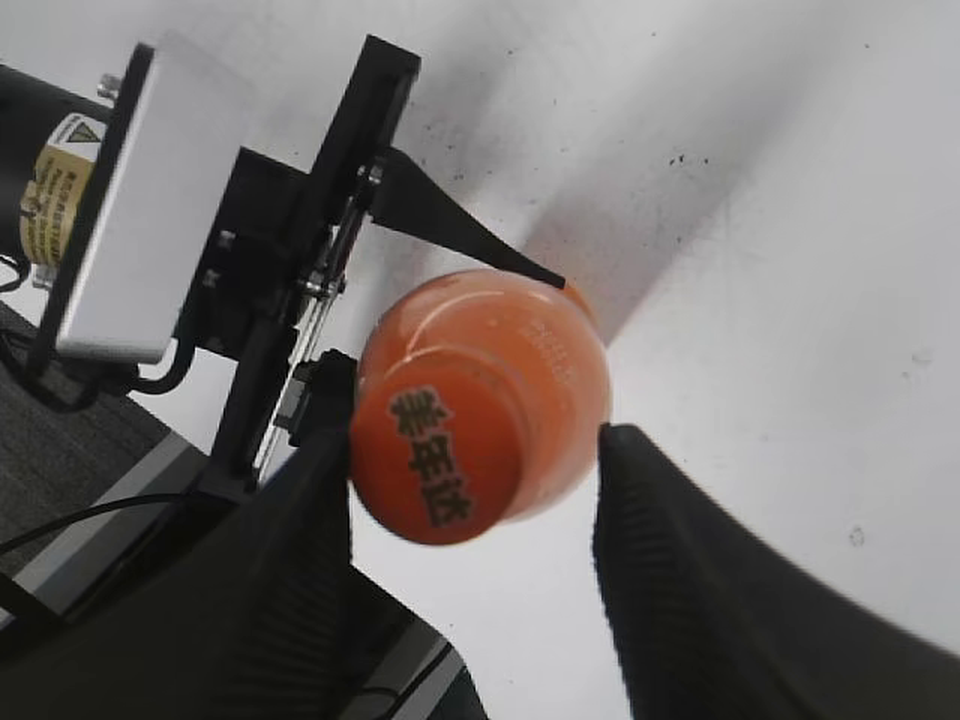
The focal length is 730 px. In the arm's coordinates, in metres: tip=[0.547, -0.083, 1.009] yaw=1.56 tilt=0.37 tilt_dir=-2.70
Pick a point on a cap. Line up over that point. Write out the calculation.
Cap: pixel (435, 456)
Where the gripper would land: (476, 486)
Offset right in the image ≈ -0.006 m
Offset up in the image ≈ 0.005 m
Image right, in the arm's axes = (cos(yaw), sin(yaw)) = (cos(1.56), sin(1.56)) = (0.011, 1.000)
Image up, in the arm's axes = (-sin(yaw), cos(yaw)) = (-1.000, 0.011)
Move = offset right * image right + offset up * image up = -0.006 * (0.011, 1.000) + 0.005 * (-1.000, 0.011) = (-0.005, -0.006) m
Target = tip + move = (0.547, -0.083) + (-0.005, -0.006) = (0.542, -0.089) m
Length of the move = sqrt((-0.005)^2 + (-0.006)^2) = 0.008 m
Already lined up (within 0.02 m)? 0.008 < 0.02, so yes
